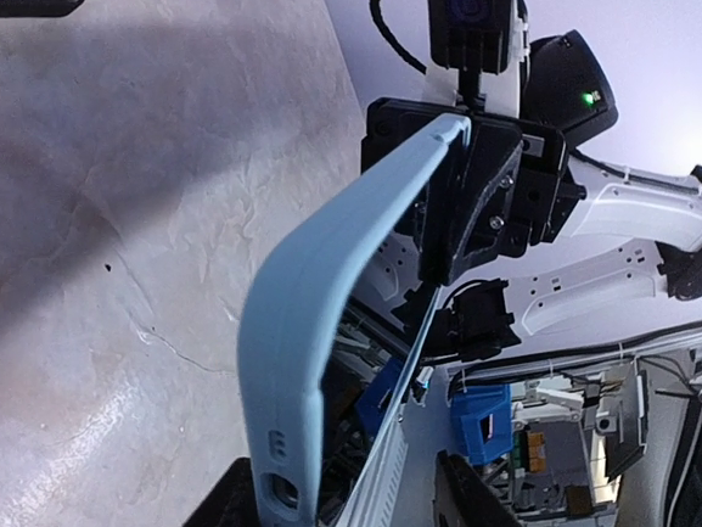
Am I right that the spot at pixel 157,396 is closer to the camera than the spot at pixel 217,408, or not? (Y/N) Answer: Y
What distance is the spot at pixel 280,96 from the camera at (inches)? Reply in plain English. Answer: I'd say 13.7 inches.
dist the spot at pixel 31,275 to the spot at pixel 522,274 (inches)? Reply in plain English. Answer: Best guess: 28.3 inches.
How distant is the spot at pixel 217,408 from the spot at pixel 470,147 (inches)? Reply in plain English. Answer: Approximately 7.0 inches.
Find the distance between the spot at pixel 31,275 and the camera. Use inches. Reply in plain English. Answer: It's roughly 4.9 inches from the lens.
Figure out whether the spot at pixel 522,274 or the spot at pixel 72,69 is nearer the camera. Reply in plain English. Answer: I'd say the spot at pixel 72,69.
